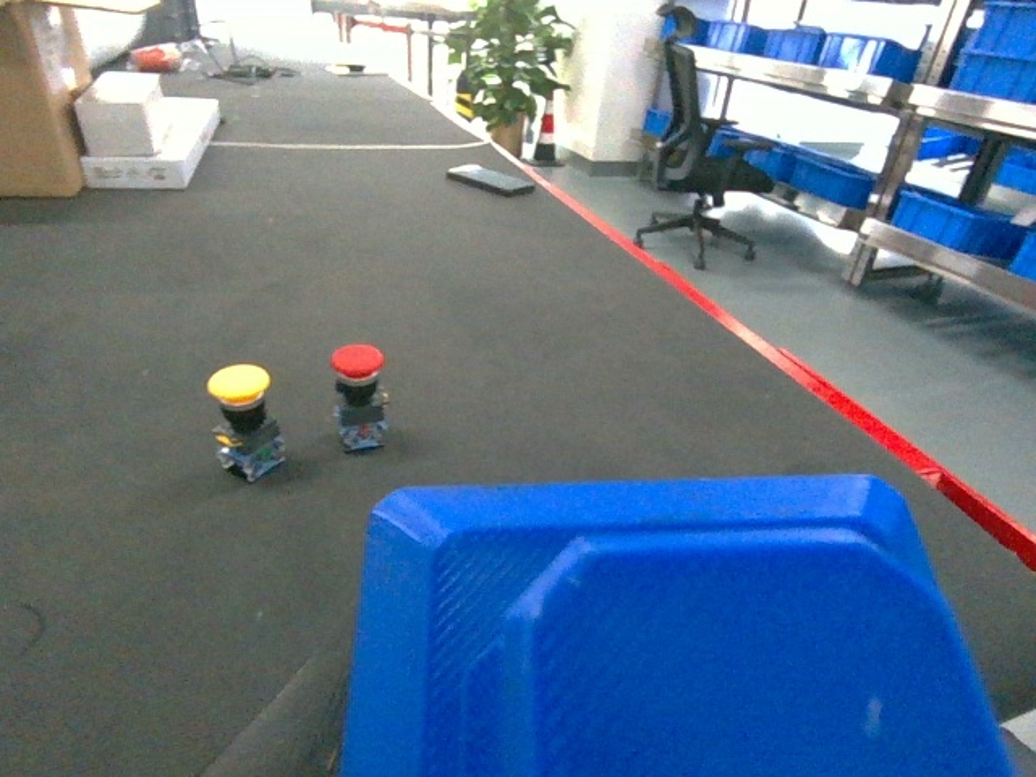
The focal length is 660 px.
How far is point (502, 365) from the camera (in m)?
0.665
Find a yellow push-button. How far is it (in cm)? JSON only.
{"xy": [243, 420], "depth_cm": 45.3}
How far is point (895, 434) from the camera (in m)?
0.620
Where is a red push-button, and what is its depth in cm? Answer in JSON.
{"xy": [356, 394], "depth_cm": 49.2}
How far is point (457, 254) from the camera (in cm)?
91.1
